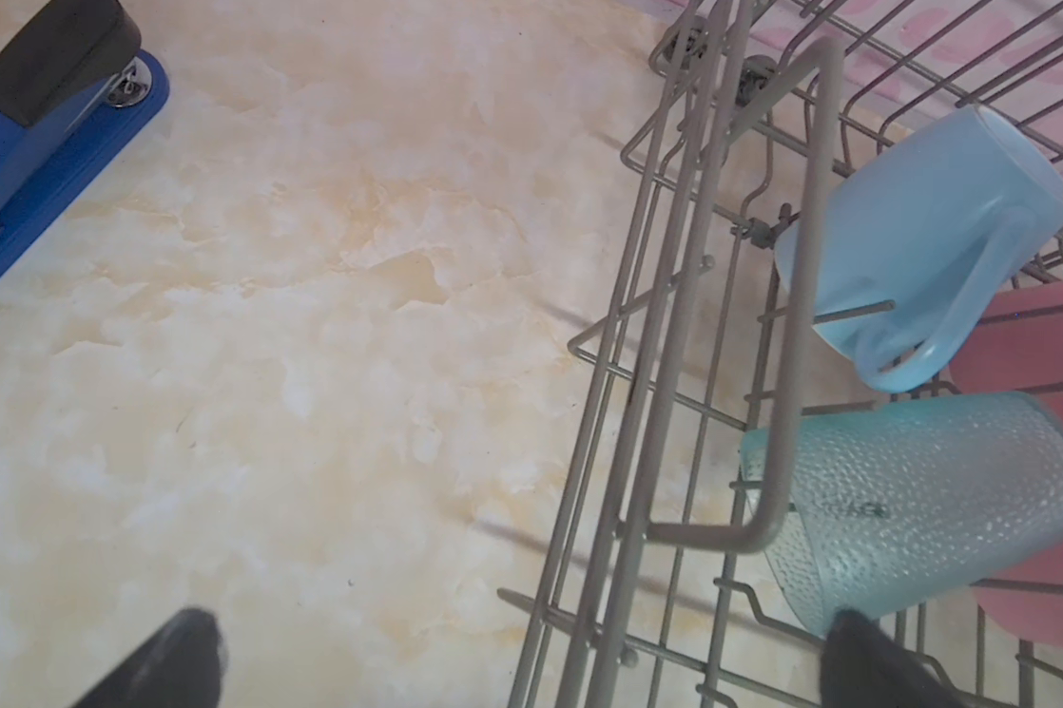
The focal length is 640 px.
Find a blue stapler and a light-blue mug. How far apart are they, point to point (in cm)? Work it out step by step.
Blue stapler: at (71, 86), depth ≈ 26.2 cm
Light-blue mug: at (952, 205), depth ≈ 27.0 cm
Difference across the image ≈ 37.1 cm
Depth difference = 27.0 − 26.2 = 0.8 cm
Total distance = √(difference across the image² + depth difference²) = √(37.1² + 0.8²) = 37.1 cm
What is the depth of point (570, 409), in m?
0.343
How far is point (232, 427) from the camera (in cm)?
29.1
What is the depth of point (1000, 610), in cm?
32.9
